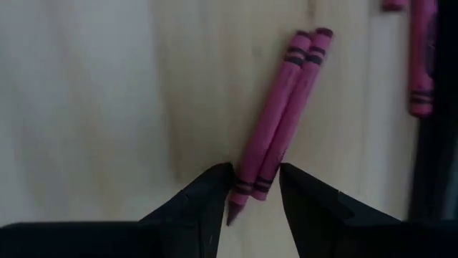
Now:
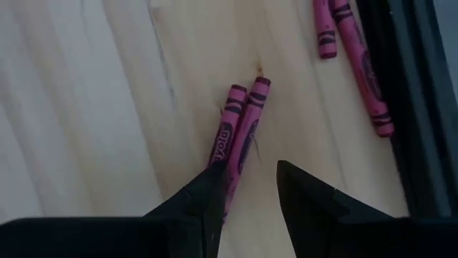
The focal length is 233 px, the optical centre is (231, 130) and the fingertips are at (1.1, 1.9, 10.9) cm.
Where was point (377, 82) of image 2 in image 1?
[434, 54]
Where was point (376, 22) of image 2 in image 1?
out of view
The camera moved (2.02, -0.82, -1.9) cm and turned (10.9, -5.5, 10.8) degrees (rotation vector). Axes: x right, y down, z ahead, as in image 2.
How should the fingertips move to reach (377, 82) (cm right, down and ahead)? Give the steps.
Match in image 1: (434, 54)
Lens distortion: small
Without the rotation = (434, 54) rotated by (-10.9, 5.5, -10.8) degrees = (448, 57)
Parallax in x = 448 − 377 = 71 px
Pixels from centre = 448 − 231 = 217 px
Depth = (focal length × move right − pixels from centre × move ahead) ÷ parallax = (233 × 2.02 − 217 × (-1.9)) ÷ 71 = (470.66 − (-412.3)) ÷ 71 = 882.96 ÷ 71 = 12.4 cm
Right of the camera = (x − centre x) × depth ÷ focal length = (377 − 231) × 12.4 ÷ 233 = 7.8 cm
Down from the camera = (y − centre y) × depth ÷ focal length = (82 − 130) × 12.4 ÷ 233 = -2.6 cm
From the fingertips = (right, down, depth) − fingertips = (7.8, -2.6, 12.4) − (1.1, 1.9, 10.9) = (6.7, -4.5, 1.5) cm
Between the fingers? no
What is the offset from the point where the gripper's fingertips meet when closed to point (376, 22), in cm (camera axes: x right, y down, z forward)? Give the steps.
Match in image 1: out of view, so can't triangulate
Depth by eye ≈ 12.2 cm
Right of the camera = (x − centre x) × depth ÷ focal length = (376 − 231) × 12.2 ÷ 233 = 7.6 cm
Down from the camera = (y − centre y) × depth ÷ focal length = (22 − 130) × 12.2 ÷ 233 = -5.7 cm
From the fingertips = (right, down, depth) − fingertips = (7.6, -5.7, 12.2) − (1.1, 1.9, 10.9) = (6.5, -7.6, 1.3) cm
Between the fingers? no
